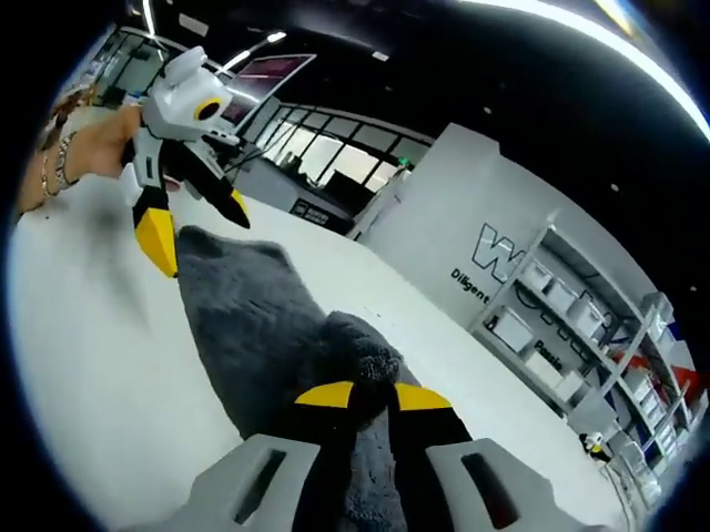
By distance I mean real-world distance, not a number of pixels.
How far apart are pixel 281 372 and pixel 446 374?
0.320 m

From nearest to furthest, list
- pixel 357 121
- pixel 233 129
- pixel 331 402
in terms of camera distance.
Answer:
pixel 331 402 < pixel 233 129 < pixel 357 121

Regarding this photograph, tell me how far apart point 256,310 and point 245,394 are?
3.91 inches

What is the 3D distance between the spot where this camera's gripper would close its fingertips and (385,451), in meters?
0.091

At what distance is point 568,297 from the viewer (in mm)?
1530

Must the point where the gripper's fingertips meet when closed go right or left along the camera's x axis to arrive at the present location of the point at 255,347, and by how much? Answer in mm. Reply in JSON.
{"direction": "left", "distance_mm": 106}

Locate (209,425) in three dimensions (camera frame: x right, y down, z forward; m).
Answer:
(-0.095, 0.089, 0.095)

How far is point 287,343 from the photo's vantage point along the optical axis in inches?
8.15

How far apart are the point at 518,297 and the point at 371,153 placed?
128.75 inches

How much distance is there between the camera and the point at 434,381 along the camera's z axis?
0.333 m

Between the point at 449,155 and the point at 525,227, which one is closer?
the point at 525,227

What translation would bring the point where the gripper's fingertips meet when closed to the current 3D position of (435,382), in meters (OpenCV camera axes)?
(0.093, 0.111, 0.203)

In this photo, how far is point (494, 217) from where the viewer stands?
2.343 meters

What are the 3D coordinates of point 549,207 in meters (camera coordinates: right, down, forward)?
(2.097, -0.800, 2.039)

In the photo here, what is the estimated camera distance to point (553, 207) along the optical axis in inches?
79.39

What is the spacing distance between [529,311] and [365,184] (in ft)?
10.149

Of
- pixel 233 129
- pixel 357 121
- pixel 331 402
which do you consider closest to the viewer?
pixel 331 402

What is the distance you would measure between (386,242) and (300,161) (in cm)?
138.2

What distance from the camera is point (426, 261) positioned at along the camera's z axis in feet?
8.665

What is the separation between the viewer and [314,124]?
4.438m

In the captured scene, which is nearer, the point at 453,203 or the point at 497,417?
the point at 497,417

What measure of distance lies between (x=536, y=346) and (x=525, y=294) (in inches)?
23.46

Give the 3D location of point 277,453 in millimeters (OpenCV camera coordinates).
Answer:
(-28, 54, 53)

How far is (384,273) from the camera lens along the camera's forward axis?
2.837ft

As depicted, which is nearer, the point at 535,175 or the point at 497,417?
the point at 497,417

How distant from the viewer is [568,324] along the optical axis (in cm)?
143.2

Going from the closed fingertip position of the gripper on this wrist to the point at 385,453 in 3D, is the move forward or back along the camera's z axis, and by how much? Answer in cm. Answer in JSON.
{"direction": "forward", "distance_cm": 2.2}
